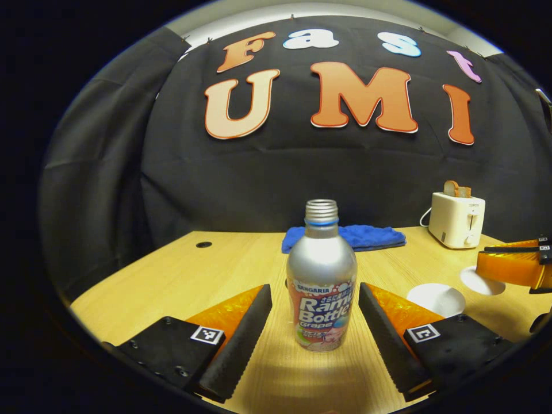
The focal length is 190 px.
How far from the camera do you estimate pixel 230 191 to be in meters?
0.546

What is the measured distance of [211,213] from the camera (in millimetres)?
577

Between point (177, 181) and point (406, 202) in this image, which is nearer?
point (406, 202)

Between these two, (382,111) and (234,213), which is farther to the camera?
(234,213)

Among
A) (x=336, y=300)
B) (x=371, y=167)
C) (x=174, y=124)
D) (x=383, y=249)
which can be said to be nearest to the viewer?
(x=336, y=300)

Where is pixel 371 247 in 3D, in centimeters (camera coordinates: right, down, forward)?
(21.1, 10.5, 36.3)

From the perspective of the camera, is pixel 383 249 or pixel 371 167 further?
pixel 371 167

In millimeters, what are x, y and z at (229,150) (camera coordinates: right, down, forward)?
(-146, -190, 518)

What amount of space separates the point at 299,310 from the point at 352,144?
46.2 cm

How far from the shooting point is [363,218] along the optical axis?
49.6cm

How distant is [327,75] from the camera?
0.407 meters

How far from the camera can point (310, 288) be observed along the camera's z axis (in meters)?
0.114

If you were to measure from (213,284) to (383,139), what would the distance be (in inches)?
22.16

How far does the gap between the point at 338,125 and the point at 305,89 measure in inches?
6.73

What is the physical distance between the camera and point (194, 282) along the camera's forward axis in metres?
0.285

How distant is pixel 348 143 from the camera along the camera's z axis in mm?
438

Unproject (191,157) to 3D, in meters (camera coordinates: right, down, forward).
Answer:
(-0.285, -0.181, 0.546)

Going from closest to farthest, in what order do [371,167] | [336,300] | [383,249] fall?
[336,300] → [383,249] → [371,167]

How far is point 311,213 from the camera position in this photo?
12.4 centimetres

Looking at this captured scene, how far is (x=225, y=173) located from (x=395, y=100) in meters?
0.575

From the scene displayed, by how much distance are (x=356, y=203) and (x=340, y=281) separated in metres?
0.425

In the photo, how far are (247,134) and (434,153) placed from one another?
591 millimetres

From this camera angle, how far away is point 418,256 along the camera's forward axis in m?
0.299
